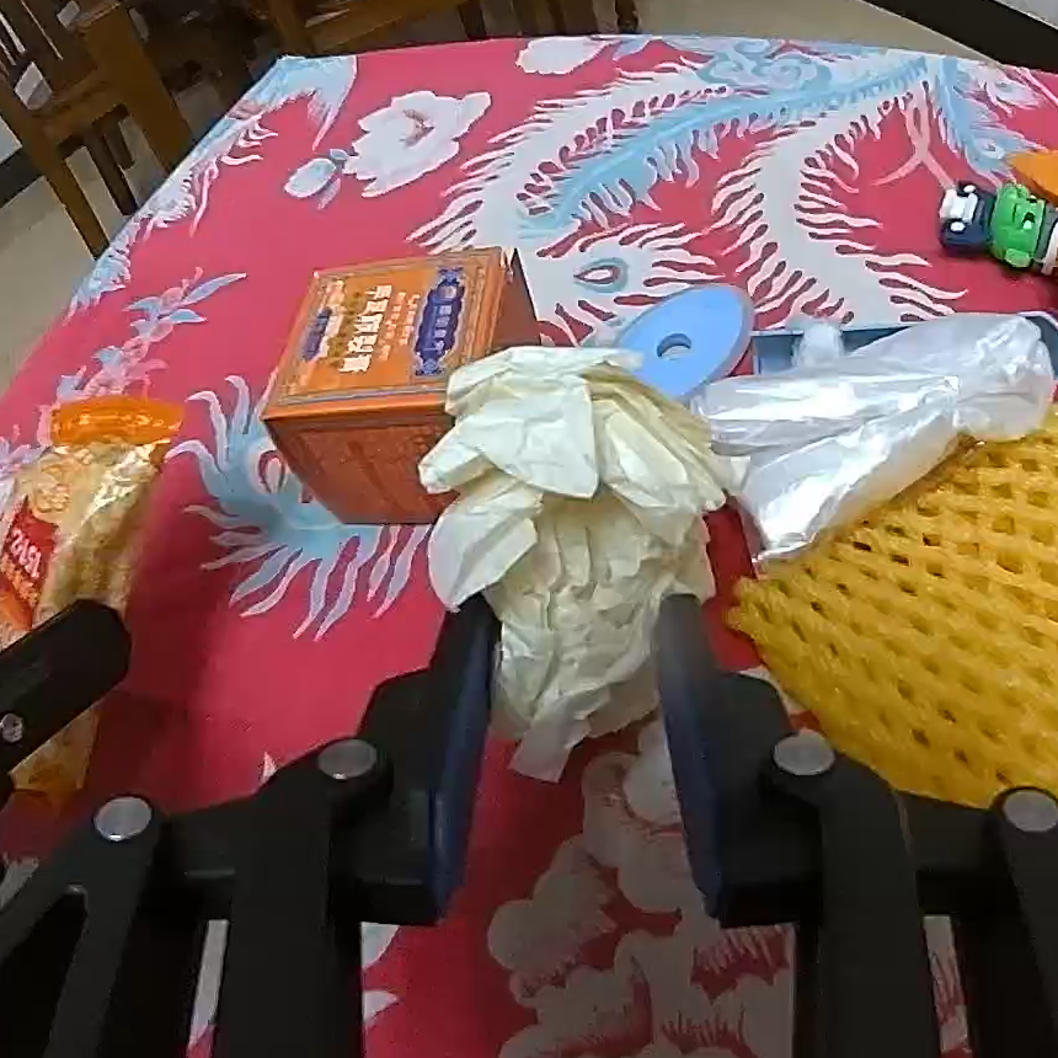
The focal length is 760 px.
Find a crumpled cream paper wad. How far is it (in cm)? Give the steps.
Location: (572, 544)
Edge pixels: (443, 603), (729, 473)
Size in the image = sqrt((729 - 443)**2 + (603 - 473)**2) = 314 px
Actual size ~ 5.0 cm
Distance = focal length * actual size / size in the image = 760 * 5.0 / 314 = 12.1 cm
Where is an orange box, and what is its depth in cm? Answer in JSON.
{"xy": [400, 372], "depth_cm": 14.5}
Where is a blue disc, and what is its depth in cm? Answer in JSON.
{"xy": [689, 341], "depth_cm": 19.1}
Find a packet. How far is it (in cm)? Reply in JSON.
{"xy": [74, 507], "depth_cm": 13.1}
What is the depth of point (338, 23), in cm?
85.0
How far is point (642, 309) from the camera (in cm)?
20.5
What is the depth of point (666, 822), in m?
0.128
